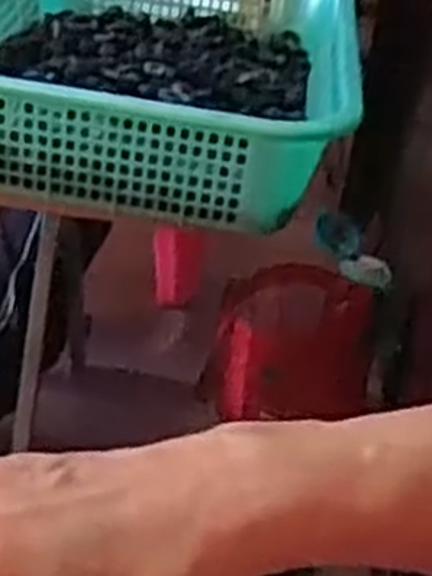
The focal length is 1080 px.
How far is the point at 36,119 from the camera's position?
0.687m

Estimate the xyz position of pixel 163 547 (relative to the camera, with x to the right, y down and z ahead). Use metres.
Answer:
(-0.017, 0.080, 0.340)

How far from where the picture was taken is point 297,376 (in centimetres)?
129.1

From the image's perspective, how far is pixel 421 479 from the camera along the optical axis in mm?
377

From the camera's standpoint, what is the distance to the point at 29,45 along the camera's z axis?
823 mm

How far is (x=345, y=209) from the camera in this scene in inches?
52.89

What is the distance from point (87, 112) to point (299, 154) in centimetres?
13.7

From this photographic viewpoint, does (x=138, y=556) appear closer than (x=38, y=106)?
Yes

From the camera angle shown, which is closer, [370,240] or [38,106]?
[38,106]

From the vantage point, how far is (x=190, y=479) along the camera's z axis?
35.8 centimetres

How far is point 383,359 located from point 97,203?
676 millimetres

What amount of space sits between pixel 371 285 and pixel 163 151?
0.670 metres

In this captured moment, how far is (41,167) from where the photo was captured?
0.714 meters

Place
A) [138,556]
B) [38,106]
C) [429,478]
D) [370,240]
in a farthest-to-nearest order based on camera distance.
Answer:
[370,240]
[38,106]
[429,478]
[138,556]

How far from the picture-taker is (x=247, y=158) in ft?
2.252

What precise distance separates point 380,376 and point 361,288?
0.131 metres

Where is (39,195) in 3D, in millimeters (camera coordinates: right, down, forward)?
(-121, -64, 732)

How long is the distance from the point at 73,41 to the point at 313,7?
244 millimetres

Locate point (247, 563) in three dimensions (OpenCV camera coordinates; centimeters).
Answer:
(1.0, 8.9, 35.9)

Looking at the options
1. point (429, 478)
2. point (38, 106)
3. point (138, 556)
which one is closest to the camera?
point (138, 556)

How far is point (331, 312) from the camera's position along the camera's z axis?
4.298 ft

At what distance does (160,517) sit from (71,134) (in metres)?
0.394
